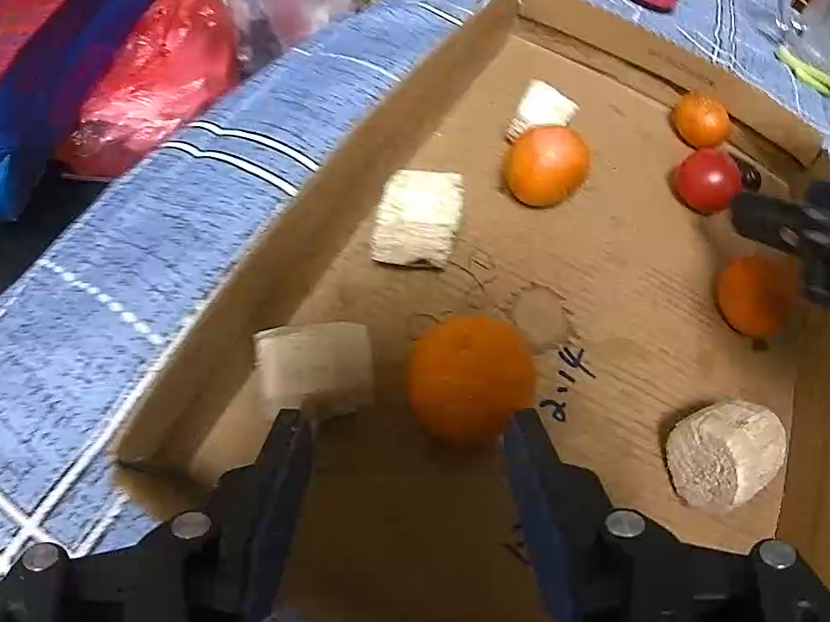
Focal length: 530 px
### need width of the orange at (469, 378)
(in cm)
about 4 centimetres

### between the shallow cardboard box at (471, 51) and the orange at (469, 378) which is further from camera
the shallow cardboard box

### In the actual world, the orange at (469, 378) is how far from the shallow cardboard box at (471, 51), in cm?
about 17 centimetres

